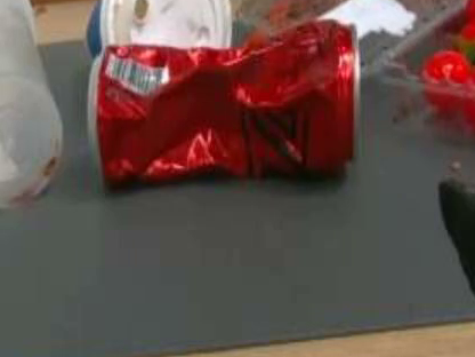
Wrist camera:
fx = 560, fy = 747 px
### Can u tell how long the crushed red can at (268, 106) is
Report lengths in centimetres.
Based on the photo, the length of the crushed red can at (268, 106) is estimated at 12.9 centimetres.

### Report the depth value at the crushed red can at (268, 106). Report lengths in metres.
Relative to the camera, the crushed red can at (268, 106) sits at a depth of 0.274 metres.

